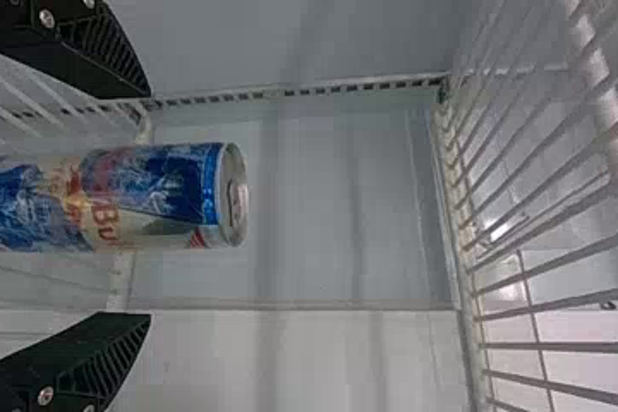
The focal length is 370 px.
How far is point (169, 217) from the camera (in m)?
0.165
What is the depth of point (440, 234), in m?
0.315
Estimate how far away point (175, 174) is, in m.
0.164
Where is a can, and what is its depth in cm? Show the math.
Pixel: (145, 196)
Edges: (108, 149), (111, 249)
Size in pixels = √((111 − 108)² + (249 − 149)²) = 100 px
Physical size ≈ 4.8 cm
Depth = focal length × physical size / size in pixels = 370 × 4.8 / 100 = 17.8 cm
